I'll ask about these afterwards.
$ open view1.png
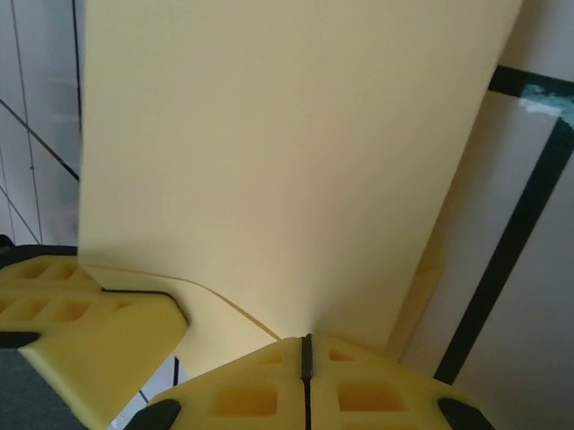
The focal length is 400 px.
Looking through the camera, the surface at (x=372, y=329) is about 9 centimetres away.
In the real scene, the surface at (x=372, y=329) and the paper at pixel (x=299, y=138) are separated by 4 centimetres, point to point.
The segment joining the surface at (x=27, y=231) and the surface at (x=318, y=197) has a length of 36 centimetres.
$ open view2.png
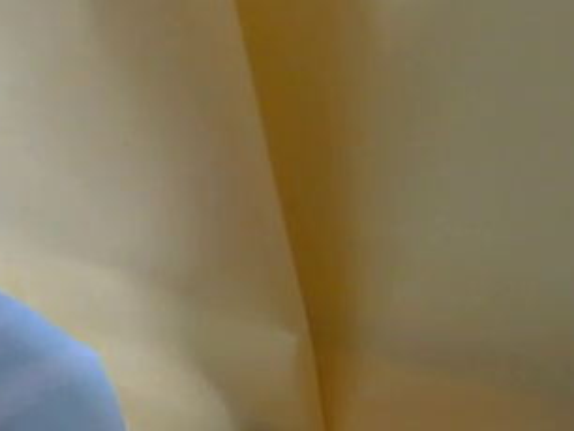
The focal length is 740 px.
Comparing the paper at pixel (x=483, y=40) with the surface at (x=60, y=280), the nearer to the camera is the paper at pixel (x=483, y=40).
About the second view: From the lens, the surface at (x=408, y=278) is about 7 centimetres away.
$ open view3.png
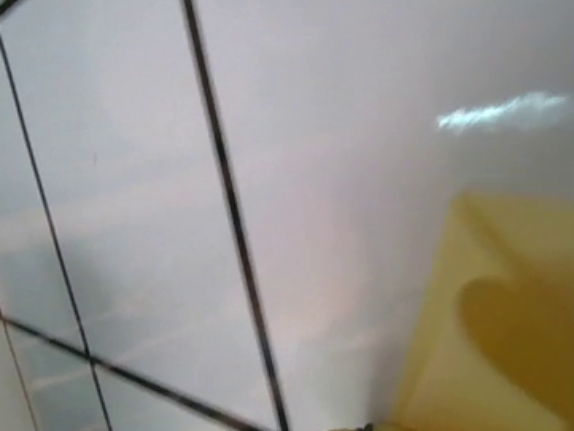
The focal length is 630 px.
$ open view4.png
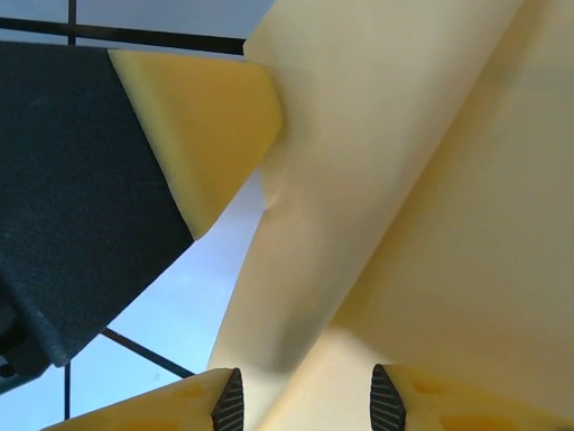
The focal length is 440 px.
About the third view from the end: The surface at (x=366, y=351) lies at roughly 8 centimetres from the camera.
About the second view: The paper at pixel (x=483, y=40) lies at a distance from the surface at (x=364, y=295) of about 3 centimetres.
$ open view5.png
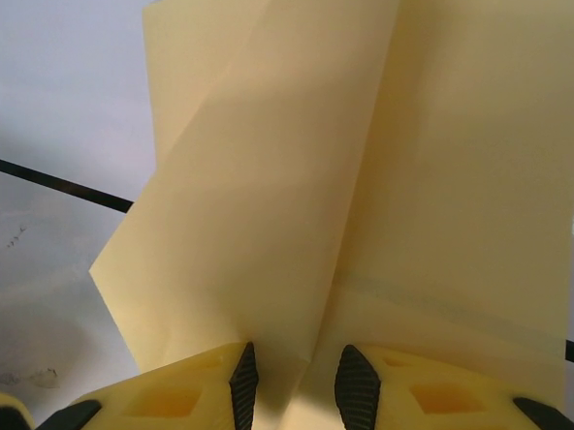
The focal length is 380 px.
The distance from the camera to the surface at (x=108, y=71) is 11 centimetres.
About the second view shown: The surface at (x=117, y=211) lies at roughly 9 centimetres from the camera.
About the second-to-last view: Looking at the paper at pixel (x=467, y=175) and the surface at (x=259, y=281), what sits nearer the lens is the paper at pixel (x=467, y=175).
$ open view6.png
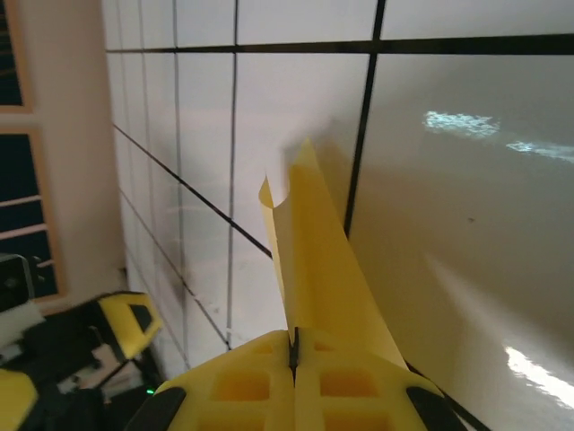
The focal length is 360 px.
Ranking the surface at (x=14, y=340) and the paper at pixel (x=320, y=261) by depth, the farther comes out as the surface at (x=14, y=340).
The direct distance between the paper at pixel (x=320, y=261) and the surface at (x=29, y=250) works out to 69 centimetres.
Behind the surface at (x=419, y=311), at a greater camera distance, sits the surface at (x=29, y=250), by 51 centimetres.
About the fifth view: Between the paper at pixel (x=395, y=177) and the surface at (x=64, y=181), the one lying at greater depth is the surface at (x=64, y=181).
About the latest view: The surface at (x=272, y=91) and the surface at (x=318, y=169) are 5 centimetres apart.
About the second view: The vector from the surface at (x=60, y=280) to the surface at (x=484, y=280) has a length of 6 centimetres.
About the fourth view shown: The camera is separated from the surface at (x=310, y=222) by 11 centimetres.
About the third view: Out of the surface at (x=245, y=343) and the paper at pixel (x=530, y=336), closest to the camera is the paper at pixel (x=530, y=336).
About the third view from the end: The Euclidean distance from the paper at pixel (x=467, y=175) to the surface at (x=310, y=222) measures 4 centimetres.
